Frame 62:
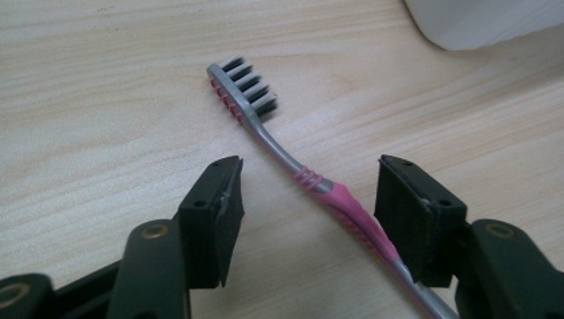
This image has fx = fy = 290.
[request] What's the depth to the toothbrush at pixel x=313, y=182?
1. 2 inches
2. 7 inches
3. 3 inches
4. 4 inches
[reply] 4. 4 inches
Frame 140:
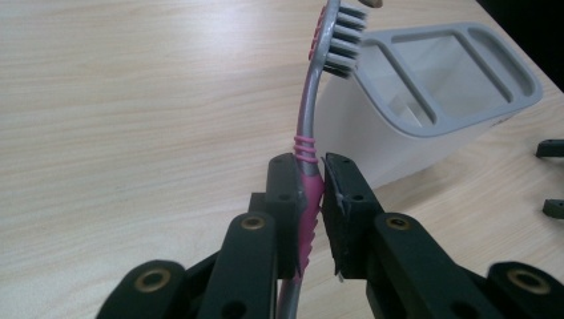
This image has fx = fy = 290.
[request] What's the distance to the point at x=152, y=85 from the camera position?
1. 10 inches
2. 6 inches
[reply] 1. 10 inches
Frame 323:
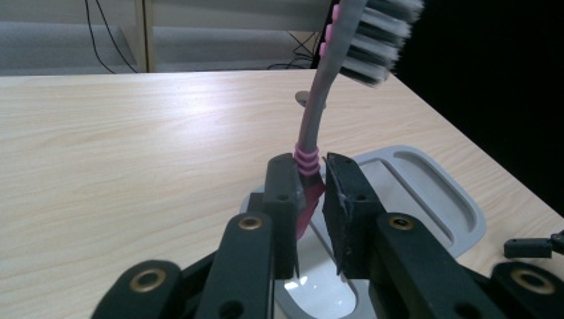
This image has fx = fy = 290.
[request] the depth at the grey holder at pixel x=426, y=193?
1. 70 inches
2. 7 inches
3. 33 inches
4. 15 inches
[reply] 2. 7 inches
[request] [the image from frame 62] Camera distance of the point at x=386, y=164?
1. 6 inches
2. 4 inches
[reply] 2. 4 inches
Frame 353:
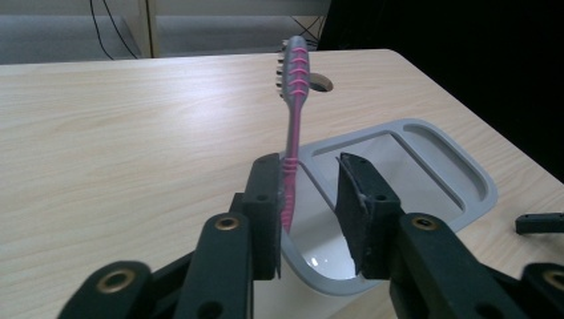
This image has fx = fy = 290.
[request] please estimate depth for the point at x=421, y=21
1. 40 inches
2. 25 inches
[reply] 1. 40 inches
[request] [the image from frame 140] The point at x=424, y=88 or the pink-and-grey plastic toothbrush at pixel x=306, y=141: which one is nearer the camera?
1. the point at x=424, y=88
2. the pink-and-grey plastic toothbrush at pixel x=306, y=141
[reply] 2. the pink-and-grey plastic toothbrush at pixel x=306, y=141
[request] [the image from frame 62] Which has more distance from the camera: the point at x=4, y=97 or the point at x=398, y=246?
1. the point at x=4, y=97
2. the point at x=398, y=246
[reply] 1. the point at x=4, y=97
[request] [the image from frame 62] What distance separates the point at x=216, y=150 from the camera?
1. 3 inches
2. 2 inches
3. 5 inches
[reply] 3. 5 inches
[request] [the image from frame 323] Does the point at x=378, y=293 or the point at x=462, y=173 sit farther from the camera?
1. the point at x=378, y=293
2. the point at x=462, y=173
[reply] 2. the point at x=462, y=173
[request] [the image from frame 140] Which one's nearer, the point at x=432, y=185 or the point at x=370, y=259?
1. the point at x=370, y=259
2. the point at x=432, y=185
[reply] 1. the point at x=370, y=259
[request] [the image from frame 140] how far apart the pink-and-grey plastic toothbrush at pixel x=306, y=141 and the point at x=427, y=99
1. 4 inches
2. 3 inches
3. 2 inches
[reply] 1. 4 inches
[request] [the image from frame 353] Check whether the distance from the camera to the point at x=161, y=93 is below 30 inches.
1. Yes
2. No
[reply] 1. Yes
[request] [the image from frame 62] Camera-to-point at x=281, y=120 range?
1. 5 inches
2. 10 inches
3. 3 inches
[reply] 1. 5 inches
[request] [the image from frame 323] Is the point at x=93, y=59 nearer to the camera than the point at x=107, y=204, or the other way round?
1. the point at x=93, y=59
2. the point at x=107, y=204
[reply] 2. the point at x=107, y=204
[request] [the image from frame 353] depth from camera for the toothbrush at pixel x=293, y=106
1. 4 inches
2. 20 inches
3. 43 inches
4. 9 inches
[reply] 1. 4 inches
